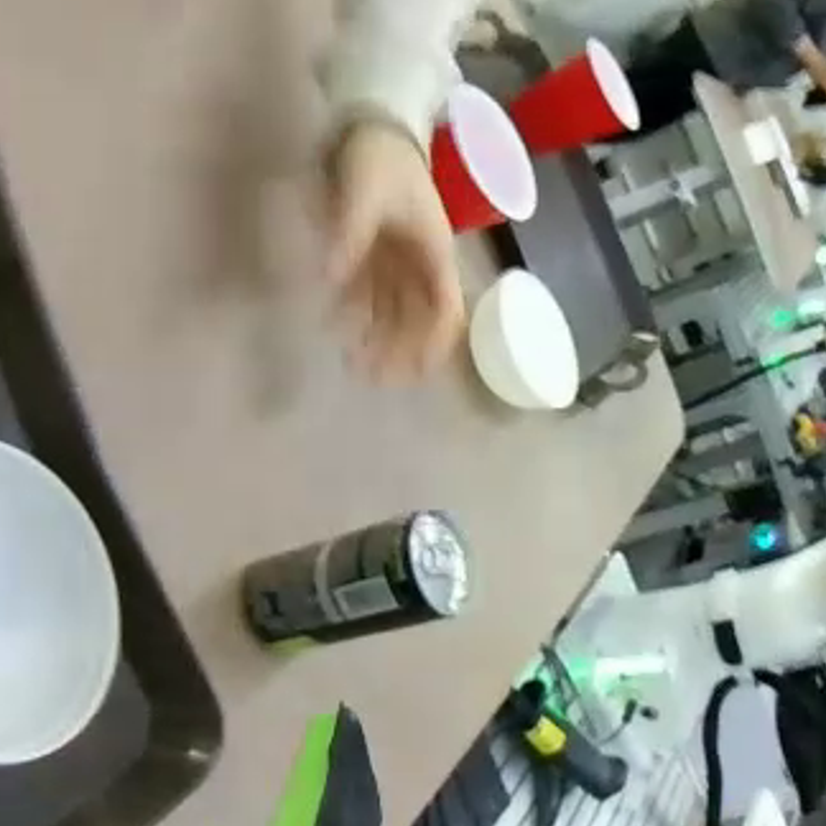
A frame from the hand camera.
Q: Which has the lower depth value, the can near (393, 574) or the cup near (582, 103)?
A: The can.
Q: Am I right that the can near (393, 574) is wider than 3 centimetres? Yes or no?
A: Yes.
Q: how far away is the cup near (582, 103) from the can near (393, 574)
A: 56.2 centimetres.
